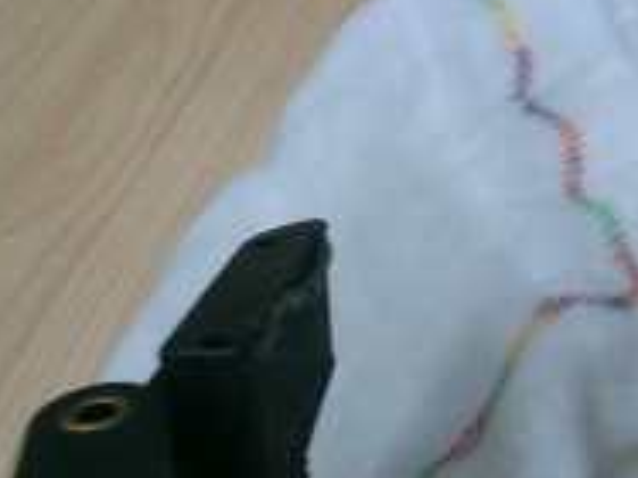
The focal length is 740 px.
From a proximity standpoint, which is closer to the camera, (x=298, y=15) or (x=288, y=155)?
(x=288, y=155)

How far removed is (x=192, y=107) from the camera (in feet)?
0.70

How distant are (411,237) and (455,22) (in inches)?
2.50

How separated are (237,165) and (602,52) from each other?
0.317 feet

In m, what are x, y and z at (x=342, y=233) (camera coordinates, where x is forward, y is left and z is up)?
(0.175, -0.006, 0.001)

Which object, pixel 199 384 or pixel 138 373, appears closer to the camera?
pixel 199 384

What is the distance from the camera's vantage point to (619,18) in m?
0.19

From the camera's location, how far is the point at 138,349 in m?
0.17

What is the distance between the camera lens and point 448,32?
0.19 m

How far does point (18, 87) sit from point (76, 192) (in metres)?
0.05

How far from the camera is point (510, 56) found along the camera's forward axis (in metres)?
0.18

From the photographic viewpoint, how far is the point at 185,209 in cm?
19.3

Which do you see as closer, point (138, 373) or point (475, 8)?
point (138, 373)

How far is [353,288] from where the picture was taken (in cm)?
16.6

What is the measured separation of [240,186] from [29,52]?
0.09 m

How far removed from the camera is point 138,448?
7.1 cm

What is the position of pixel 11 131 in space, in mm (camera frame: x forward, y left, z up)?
(221, 80, 28)

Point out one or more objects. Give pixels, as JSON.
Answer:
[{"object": "white cloth", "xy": [544, 230]}]
